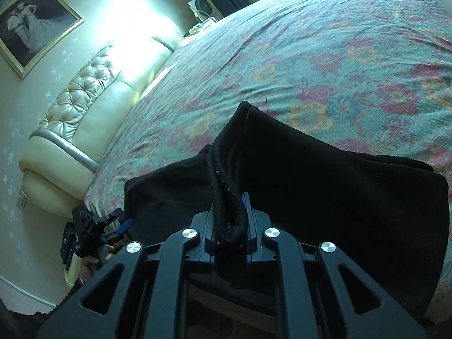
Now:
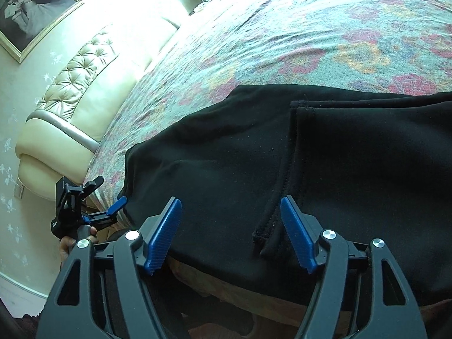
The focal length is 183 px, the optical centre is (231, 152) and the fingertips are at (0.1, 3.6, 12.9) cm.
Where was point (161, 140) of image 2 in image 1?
[152, 180]
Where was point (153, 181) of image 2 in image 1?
[147, 212]
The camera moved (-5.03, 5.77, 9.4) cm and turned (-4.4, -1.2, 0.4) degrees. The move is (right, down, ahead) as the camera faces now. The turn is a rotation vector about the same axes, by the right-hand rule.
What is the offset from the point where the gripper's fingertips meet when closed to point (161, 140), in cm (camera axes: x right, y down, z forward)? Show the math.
In image 1: (152, 180)
Lens distortion: too large to triangulate
Depth: about 30.2 cm
Right of the camera: about -12.3 cm
Down from the camera: about -2.0 cm
From the fingertips = (right, down, depth) - fingertips = (-12.3, -2.0, 30.2) - (0.1, 3.6, 12.9) = (-12.4, -5.6, 17.3) cm
Between the fingers? no
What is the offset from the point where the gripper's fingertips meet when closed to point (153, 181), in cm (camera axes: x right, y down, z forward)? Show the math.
In image 1: (147, 212)
Lens distortion: too large to triangulate
Depth: about 26.9 cm
Right of the camera: about -12.4 cm
Down from the camera: about 4.7 cm
From the fingertips = (right, down, depth) - fingertips = (-12.4, 4.7, 26.9) - (0.1, 3.6, 12.9) = (-12.5, 1.1, 14.0) cm
Between the fingers? no
